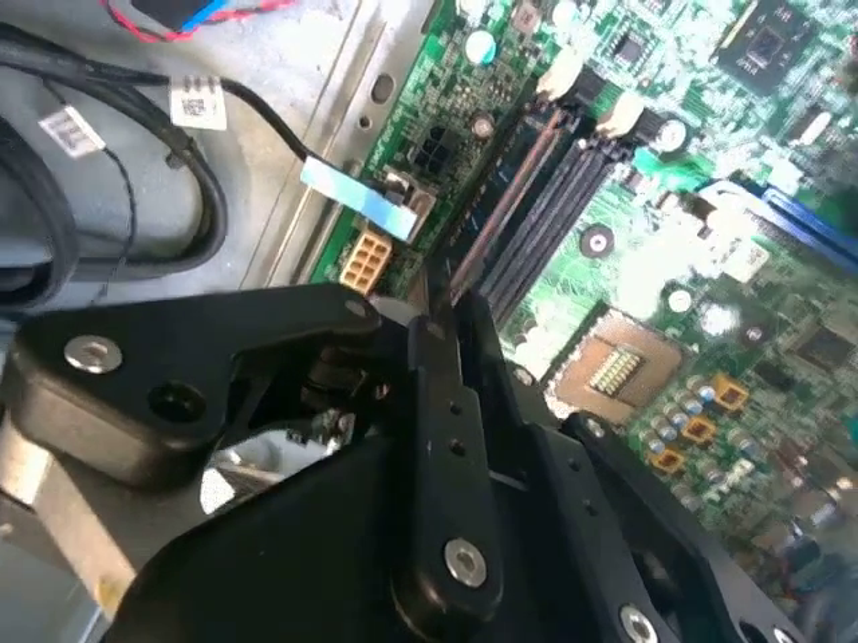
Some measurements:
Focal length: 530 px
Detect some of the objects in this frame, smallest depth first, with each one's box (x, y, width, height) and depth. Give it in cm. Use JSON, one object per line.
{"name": "black cable", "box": [0, 23, 228, 258], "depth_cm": 12.8}
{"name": "black cable", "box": [0, 40, 314, 121], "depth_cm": 13.3}
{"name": "black cable", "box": [0, 118, 79, 195], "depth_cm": 16.7}
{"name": "green motherboard", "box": [362, 0, 496, 597], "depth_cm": 19.9}

